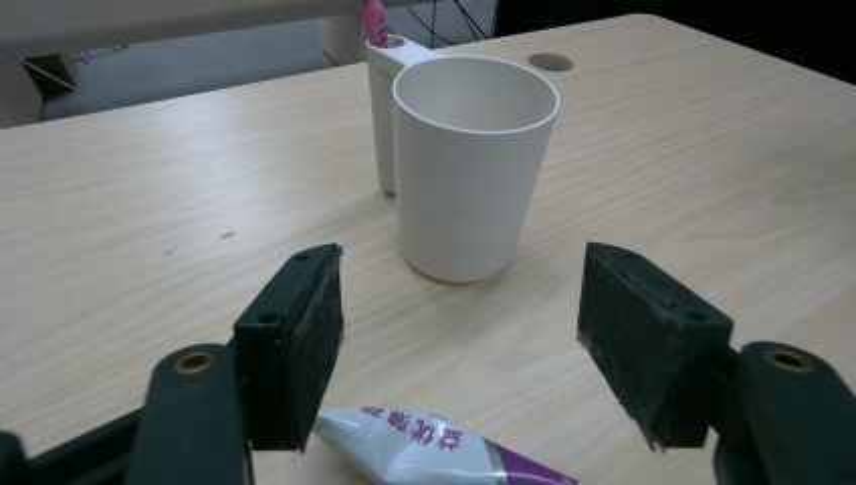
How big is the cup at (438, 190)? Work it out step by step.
Actual span ≈ 11.0 cm
Edges: (421, 269), (468, 58)
Span in pixels = √((468 − 421)² + (269 − 58)²) = 216 px
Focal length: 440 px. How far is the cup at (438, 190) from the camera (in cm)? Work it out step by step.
Depth = focal length × actual span ÷ span in pixels = 440 × 11.0 ÷ 216 = 22.4 cm
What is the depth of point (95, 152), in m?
0.345
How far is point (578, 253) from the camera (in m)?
0.263
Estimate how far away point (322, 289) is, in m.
0.085
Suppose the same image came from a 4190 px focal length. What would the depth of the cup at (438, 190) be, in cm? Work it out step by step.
Depth = focal length × actual span ÷ span in pixels = 4190 × 11.0 ÷ 216 = 213.4 cm
